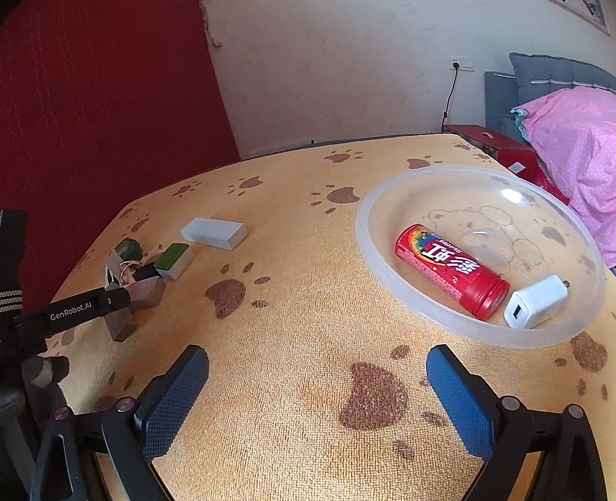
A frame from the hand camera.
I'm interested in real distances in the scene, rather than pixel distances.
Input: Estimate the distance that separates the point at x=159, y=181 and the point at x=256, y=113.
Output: 912 millimetres
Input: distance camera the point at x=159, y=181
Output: 748 millimetres
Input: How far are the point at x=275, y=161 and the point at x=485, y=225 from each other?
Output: 366 millimetres
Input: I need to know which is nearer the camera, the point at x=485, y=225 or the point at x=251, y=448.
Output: the point at x=251, y=448
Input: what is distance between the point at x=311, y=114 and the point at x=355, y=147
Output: 1136 millimetres
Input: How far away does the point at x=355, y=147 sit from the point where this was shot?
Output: 459 millimetres
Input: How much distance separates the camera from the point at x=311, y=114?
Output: 1419 millimetres
